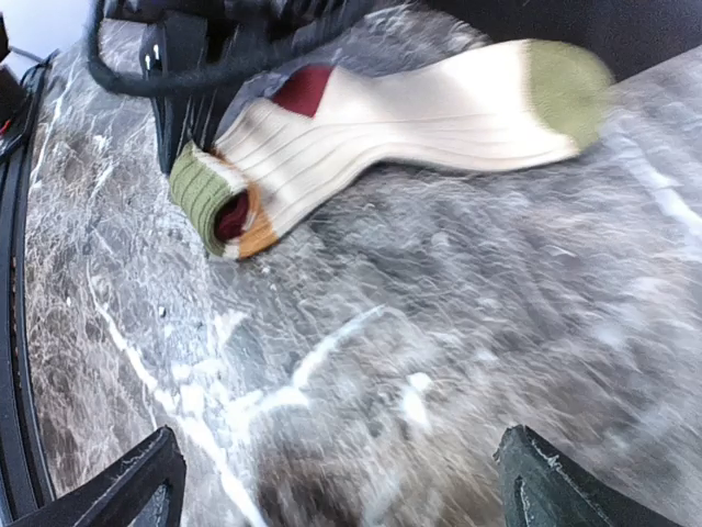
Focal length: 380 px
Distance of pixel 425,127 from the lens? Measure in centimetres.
~16.7 centimetres
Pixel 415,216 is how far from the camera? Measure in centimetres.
~15.6 centimetres
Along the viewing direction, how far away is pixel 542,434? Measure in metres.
~0.107 metres
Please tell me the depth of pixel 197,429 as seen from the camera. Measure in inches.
~5.1 inches
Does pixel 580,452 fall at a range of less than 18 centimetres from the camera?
yes
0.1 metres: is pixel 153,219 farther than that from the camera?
yes
